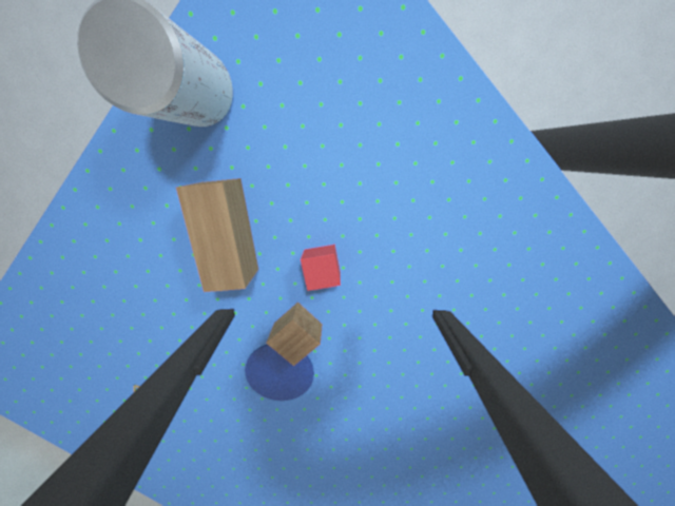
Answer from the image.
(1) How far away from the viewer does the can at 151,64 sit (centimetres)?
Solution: 20.7 centimetres
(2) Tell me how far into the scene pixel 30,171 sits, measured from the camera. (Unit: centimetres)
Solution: 104.0 centimetres
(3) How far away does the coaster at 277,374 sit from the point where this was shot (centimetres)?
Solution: 42.1 centimetres
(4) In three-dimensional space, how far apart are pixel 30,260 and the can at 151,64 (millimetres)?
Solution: 338 millimetres
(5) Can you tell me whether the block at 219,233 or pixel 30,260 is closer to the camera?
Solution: the block at 219,233
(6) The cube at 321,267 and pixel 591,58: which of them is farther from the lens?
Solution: pixel 591,58
